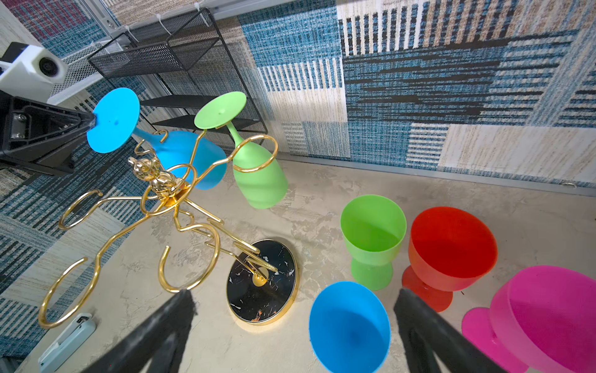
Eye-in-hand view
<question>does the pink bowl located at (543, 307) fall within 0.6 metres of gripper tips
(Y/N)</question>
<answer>Y</answer>
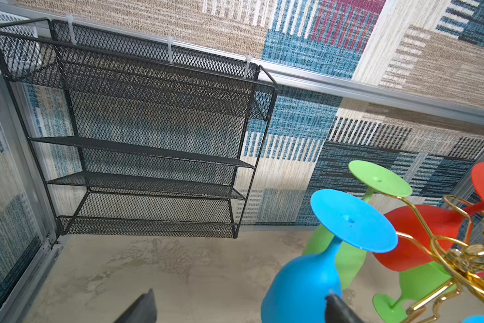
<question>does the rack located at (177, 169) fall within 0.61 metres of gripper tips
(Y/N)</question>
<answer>Y</answer>
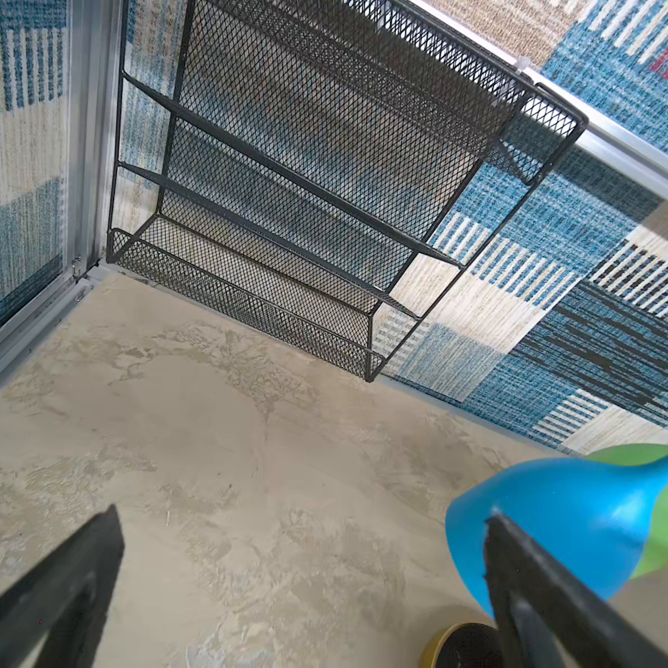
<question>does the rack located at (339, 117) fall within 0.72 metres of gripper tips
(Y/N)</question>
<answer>Y</answer>
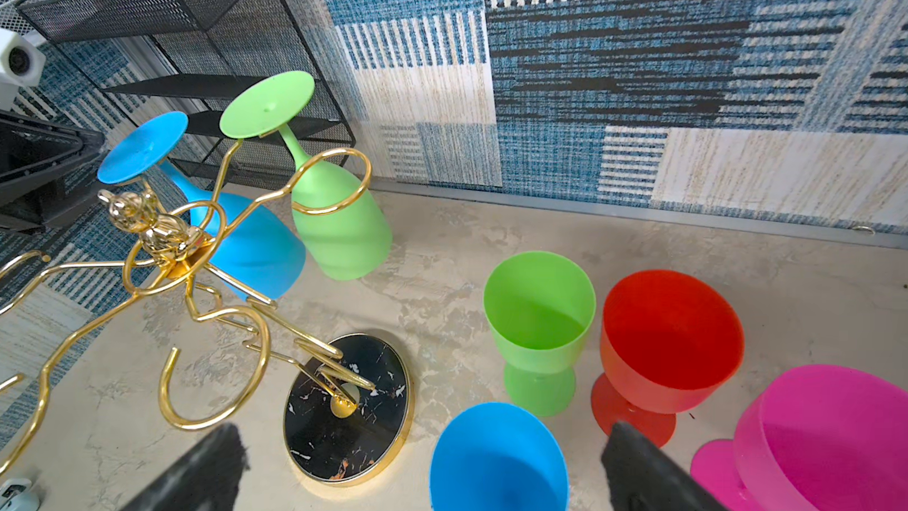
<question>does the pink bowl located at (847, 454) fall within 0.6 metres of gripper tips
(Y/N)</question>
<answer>Y</answer>
